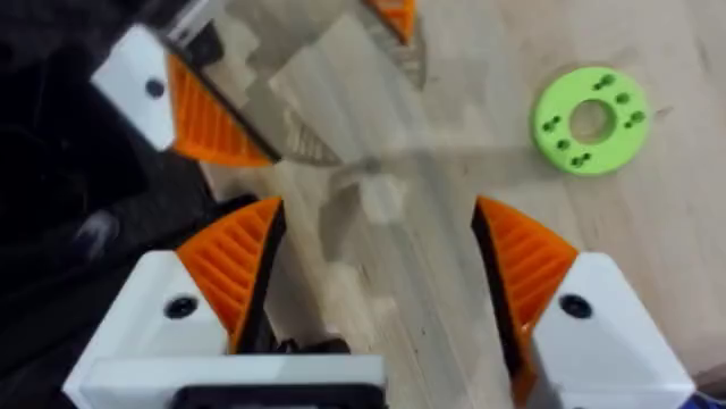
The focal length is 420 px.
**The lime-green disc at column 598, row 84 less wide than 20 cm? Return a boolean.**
True

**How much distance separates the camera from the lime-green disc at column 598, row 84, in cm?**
33.2

